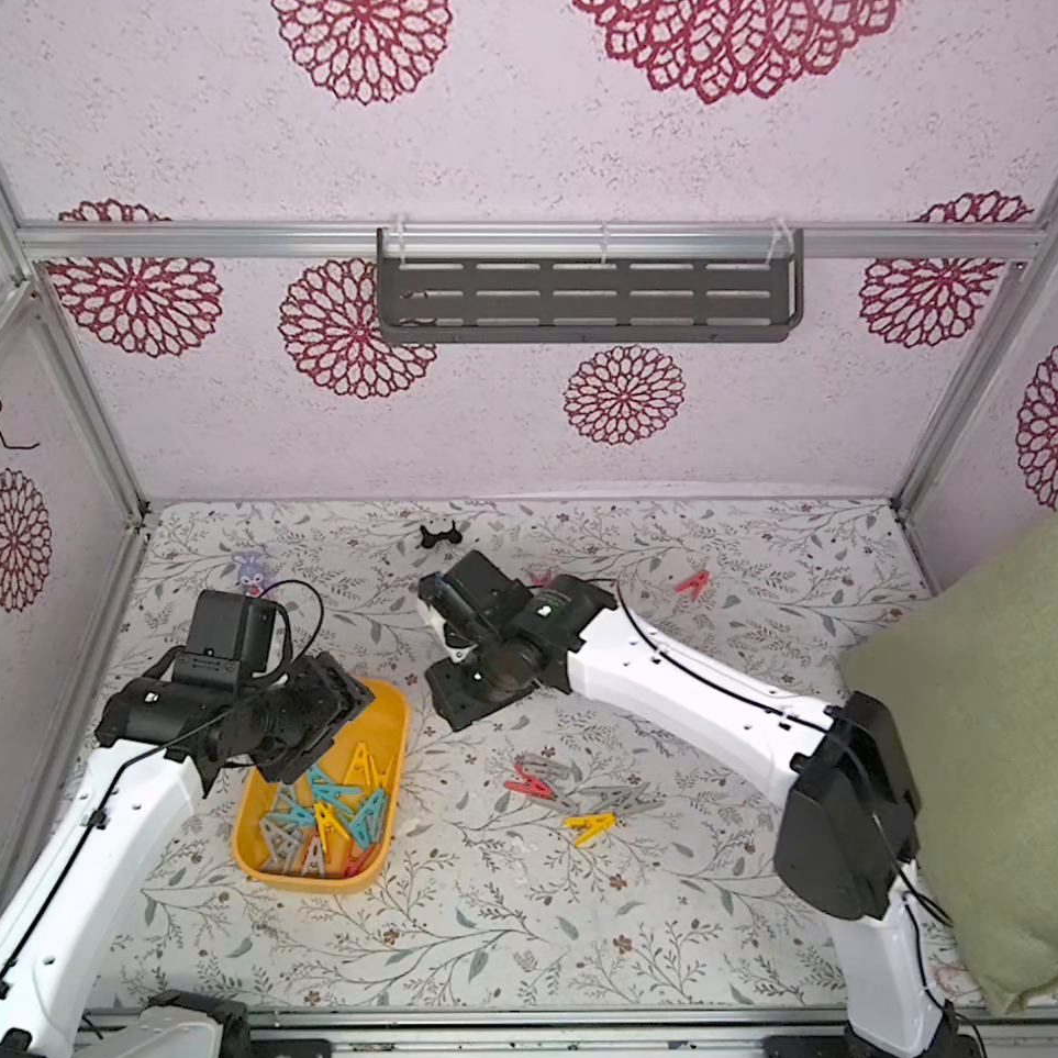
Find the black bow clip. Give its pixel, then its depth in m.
(454, 535), 1.199 m
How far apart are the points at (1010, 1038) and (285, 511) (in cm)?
107.4
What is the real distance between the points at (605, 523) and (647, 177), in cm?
47.4
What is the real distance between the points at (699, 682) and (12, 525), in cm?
83.9
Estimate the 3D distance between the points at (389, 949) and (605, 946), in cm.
22.1
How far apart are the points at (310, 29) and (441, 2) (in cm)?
13.1
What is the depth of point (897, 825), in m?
0.540
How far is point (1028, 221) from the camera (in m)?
0.957
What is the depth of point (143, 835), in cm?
48.7
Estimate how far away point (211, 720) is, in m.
0.544
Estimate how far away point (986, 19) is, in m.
0.800
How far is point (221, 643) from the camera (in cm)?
60.4
